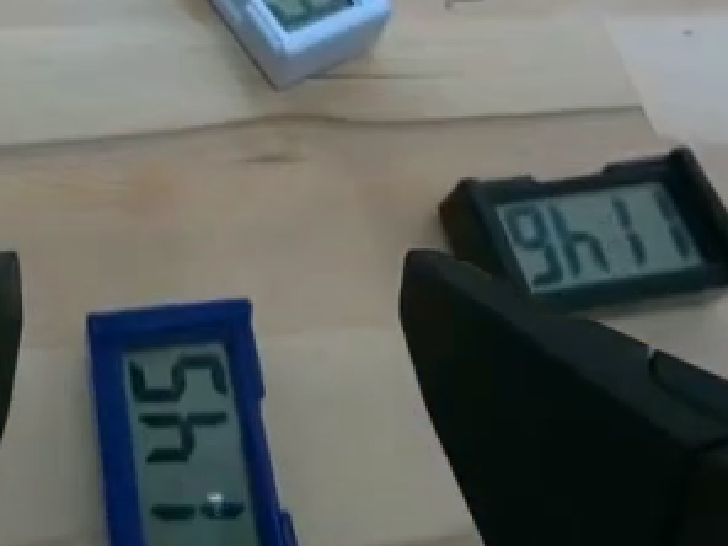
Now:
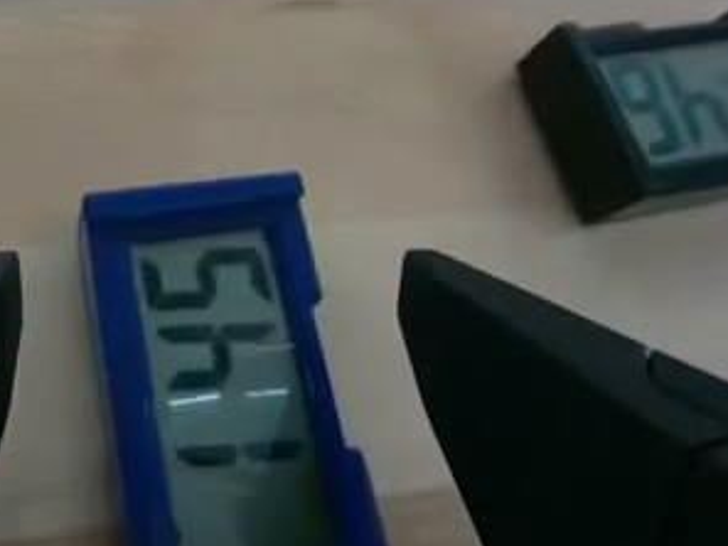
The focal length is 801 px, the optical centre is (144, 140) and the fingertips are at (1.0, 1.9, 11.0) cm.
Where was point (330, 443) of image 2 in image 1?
[267, 506]
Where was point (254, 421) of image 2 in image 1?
[209, 487]
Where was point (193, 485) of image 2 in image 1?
[161, 534]
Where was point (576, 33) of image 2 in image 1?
[477, 185]
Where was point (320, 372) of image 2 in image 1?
[263, 451]
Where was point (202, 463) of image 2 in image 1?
[169, 517]
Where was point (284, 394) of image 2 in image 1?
[232, 467]
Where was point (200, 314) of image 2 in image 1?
[172, 405]
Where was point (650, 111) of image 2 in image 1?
[538, 248]
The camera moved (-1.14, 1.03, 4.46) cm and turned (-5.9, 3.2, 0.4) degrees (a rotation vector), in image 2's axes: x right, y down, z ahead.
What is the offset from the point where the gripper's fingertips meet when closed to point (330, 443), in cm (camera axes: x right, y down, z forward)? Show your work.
In image 1: (267, 506)
Lens distortion: small
Corrected for the turn = (267, 506) rotated by (5.9, -3.2, -0.4) degrees = (220, 408)
Disparity in x = 220 − 330 = -110 px
Pixels from centre = 220 − 144 = 76 px
Depth = (focal length × move right − pixels from centre × move ahead) ÷ disparity = (801 × (-1.14) − 76 × 4.46) ÷ (-110) = (-913.14 − 338.96) ÷ (-110) = -1252.1 ÷ (-110) = 11.4 cm
Right of the camera = (x − centre x) × depth ÷ focal length = (330 − 144) × 11.4 ÷ 801 = 2.6 cm
Down from the camera = (y − centre y) × depth ÷ focal length = (443 − 140) × 11.4 ÷ 801 = 4.3 cm
Offset = (right, down, depth) − fingertips = (2.6, 4.3, 11.4) − (1.0, 1.9, 11.0) = (1.6, 2.4, 0.4) cm
Between the fingers? no
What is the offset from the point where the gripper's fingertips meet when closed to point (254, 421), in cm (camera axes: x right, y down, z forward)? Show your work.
In image 1: (209, 487)
Lens distortion: small
Corrected for the turn = (209, 487) rotated by (5.9, -3.2, -0.4) degrees = (165, 392)
Disparity in x = 165 − 254 = -89 px
Pixels from centre = 165 − 144 = 21 px
Depth = (focal length × move right − pixels from centre × move ahead) ÷ disparity = (801 × (-1.14) − 21 × 4.46) ÷ (-89) = (-913.14 − 93.66) ÷ (-89) = -1006.8 ÷ (-89) = 11.3 cm
Right of the camera = (x − centre x) × depth ÷ focal length = (254 − 144) × 11.3 ÷ 801 = 1.6 cm
Down from the camera = (y − centre y) × depth ÷ focal length = (421 − 140) × 11.3 ÷ 801 = 4.0 cm
Offset = (right, down, depth) − fingertips = (1.6, 4.0, 11.3) − (1.0, 1.9, 11.0) = (0.6, 2.1, 0.3) cm
Between the fingers? no
